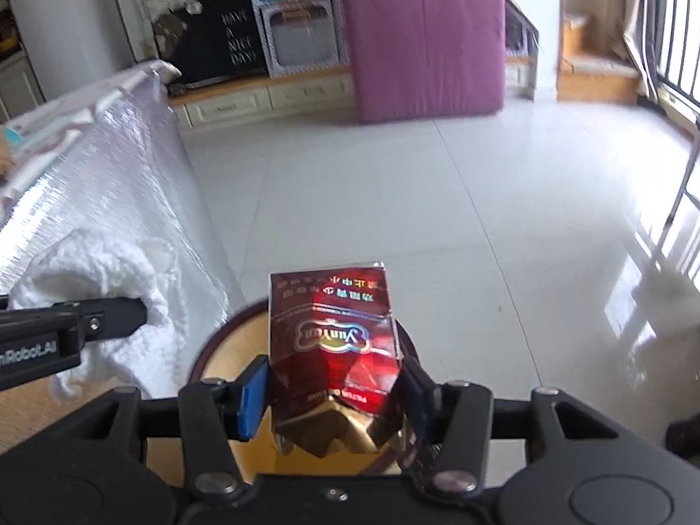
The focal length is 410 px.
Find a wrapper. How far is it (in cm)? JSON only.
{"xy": [334, 357], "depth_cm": 12.3}
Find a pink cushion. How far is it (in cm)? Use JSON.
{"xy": [426, 26], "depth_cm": 154.1}
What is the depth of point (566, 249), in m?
1.145
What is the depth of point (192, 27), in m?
1.778
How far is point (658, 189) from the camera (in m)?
1.292
